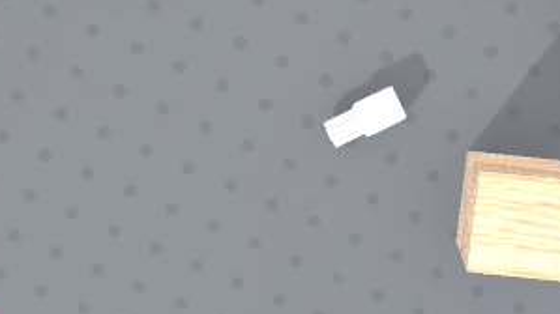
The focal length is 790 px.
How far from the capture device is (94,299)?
1.282ft

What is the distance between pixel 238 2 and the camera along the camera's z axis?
0.35 m

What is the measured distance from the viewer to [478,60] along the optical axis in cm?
34.7

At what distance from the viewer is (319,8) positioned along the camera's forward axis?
1.149 ft

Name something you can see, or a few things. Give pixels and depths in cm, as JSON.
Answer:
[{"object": "plug", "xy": [366, 116], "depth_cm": 34.4}, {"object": "cube", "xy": [519, 215], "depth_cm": 31.5}]

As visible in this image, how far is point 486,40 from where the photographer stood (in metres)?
0.34
